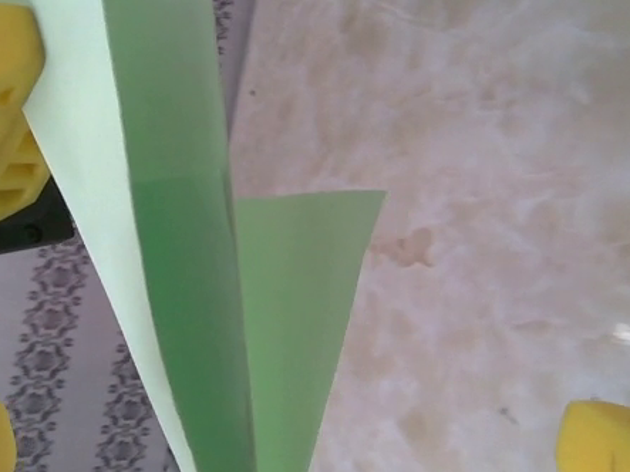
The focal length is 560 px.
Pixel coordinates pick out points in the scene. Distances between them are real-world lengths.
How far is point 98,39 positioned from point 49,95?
0.022 m

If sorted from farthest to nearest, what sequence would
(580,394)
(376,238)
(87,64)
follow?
(376,238)
(580,394)
(87,64)

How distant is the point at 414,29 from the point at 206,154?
378 mm

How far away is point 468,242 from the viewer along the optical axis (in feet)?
1.106

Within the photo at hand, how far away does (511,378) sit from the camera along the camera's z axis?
29.1 centimetres

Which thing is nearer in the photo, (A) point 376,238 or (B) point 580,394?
(B) point 580,394

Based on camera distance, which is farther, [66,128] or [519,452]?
[519,452]

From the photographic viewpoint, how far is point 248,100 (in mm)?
780

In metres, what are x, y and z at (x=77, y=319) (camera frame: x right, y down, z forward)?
(-0.322, 0.112, 0.743)

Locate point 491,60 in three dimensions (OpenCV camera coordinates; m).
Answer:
(0.109, -0.109, 0.347)

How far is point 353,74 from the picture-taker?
0.509 meters

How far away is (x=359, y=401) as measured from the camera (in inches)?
15.92

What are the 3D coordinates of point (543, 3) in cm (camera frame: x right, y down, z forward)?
(12.9, -13.2, 31.8)

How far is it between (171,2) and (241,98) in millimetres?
746

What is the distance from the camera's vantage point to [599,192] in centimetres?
26.6

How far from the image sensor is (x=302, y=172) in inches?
22.36

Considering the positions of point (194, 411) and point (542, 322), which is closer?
point (194, 411)

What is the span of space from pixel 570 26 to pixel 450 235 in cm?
13.4

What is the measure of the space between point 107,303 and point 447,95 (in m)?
0.565

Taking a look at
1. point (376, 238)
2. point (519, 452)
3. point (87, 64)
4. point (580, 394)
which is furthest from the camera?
point (376, 238)

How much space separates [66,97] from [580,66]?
0.268m

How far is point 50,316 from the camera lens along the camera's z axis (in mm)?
728

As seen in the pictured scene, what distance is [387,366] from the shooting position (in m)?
0.383
